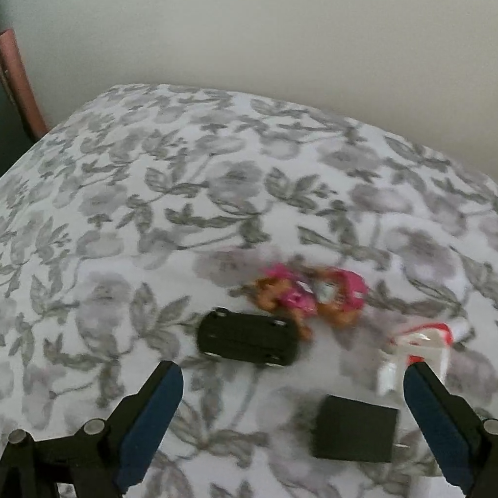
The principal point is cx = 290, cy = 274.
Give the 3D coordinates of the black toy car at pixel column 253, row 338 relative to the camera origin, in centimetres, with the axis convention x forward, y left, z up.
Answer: 20.2, 2.6, -3.8
